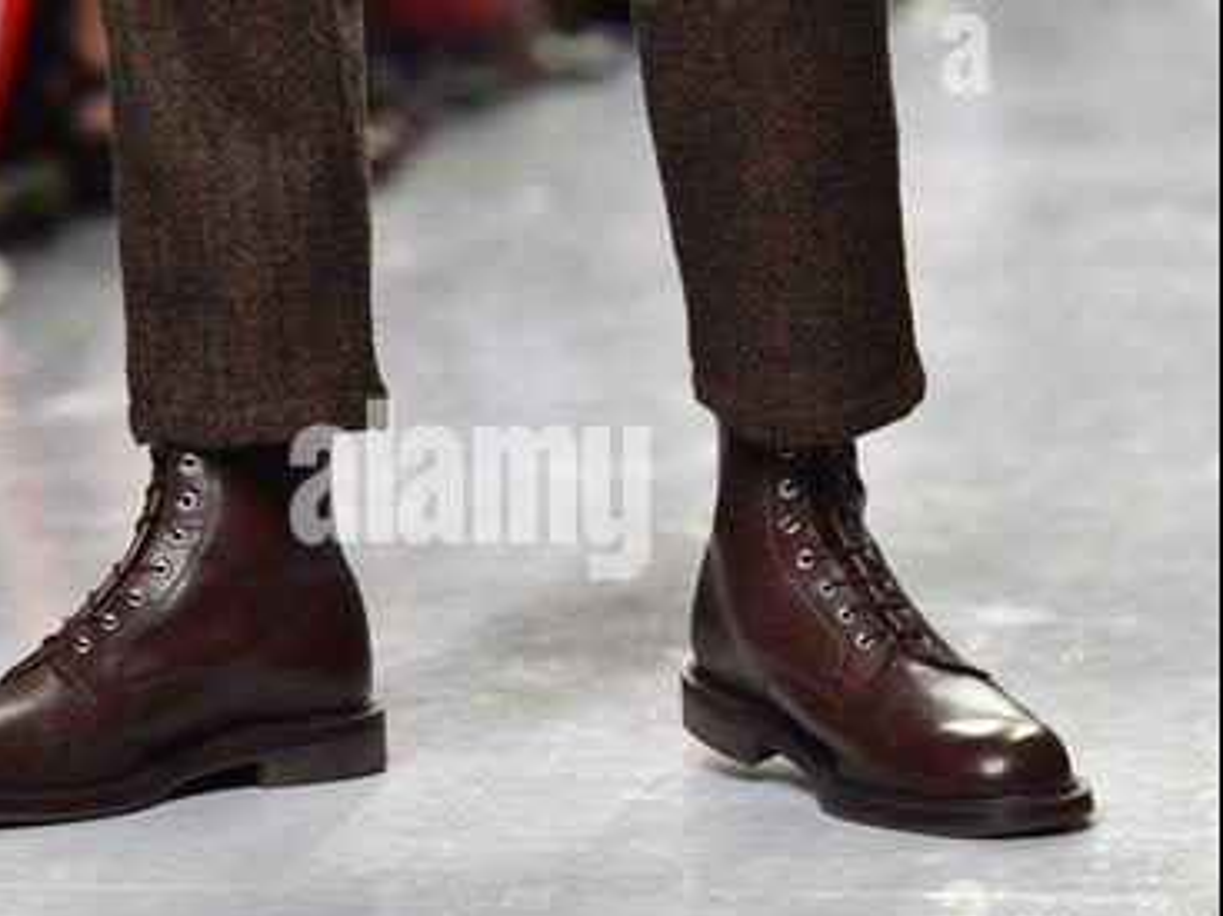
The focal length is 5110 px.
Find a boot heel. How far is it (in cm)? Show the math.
Pixel: (328, 761)
Edges: (258, 777), (384, 744)
Size in pixels = sqrt((384 - 258)^2 + (777 - 744)^2) = 130 px
Physical size ≈ 7.1 cm
Distance from the camera = focal length * physical size / size in pixels = 5110 * 7.1 / 130 = 279.1 cm
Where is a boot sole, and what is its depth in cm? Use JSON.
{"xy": [148, 787], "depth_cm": 273.2}
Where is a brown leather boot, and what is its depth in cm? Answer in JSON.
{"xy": [158, 671], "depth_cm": 273.8}
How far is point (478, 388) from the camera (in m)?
4.114
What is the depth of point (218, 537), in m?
2.755
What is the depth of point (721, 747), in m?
2.786
